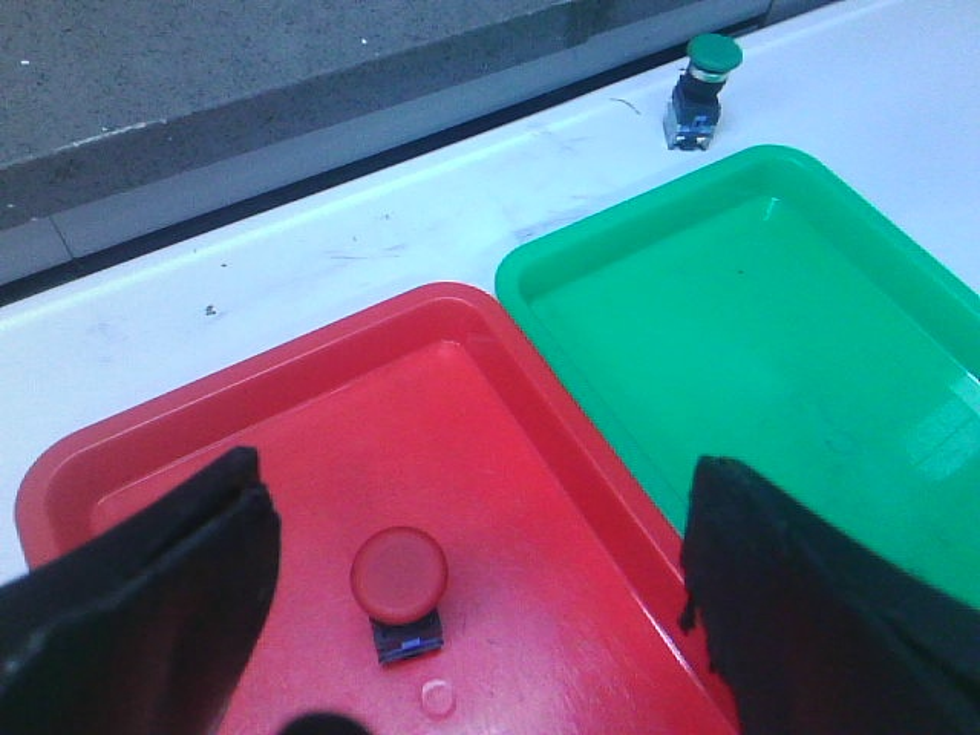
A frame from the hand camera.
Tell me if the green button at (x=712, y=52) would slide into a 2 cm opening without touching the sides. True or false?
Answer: False.
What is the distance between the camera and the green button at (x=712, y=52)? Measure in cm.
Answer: 51.6 cm.
